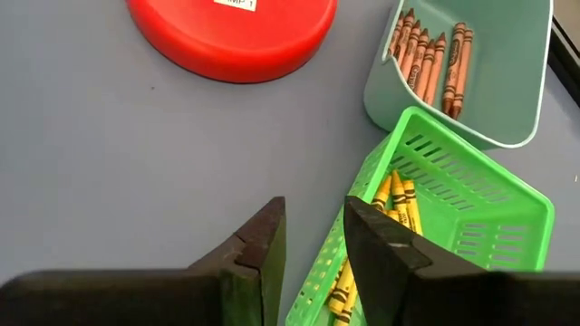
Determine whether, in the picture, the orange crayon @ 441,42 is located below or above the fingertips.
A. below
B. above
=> B.
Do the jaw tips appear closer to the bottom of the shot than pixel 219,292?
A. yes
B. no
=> B.
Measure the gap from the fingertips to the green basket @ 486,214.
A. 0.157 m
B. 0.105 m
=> A.
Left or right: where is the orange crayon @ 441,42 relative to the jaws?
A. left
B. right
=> B.
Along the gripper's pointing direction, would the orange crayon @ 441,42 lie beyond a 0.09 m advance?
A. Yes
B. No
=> A.
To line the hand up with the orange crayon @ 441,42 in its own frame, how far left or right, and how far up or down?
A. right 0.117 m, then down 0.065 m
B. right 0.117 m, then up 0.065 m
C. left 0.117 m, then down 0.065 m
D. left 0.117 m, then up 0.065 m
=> B.
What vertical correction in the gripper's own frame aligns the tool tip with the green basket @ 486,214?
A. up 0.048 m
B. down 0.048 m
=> B.
